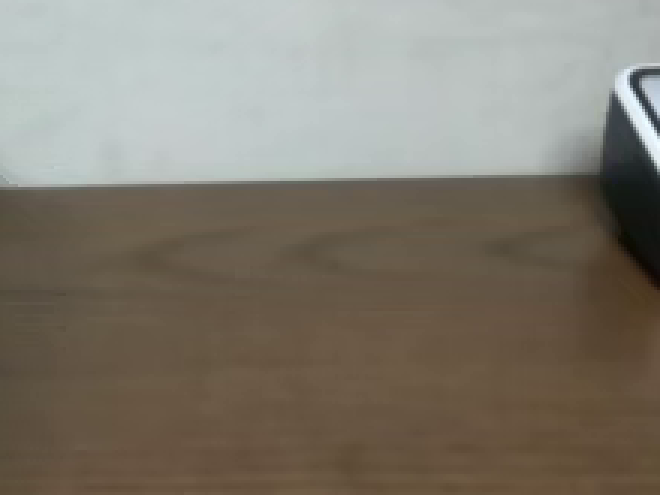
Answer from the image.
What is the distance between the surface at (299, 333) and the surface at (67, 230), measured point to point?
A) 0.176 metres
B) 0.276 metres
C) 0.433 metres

A

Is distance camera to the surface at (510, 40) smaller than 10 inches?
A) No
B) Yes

A

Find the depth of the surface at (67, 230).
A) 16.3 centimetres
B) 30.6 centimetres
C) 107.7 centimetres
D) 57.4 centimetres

D

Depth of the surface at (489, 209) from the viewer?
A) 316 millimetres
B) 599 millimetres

B

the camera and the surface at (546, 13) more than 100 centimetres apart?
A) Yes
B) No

B

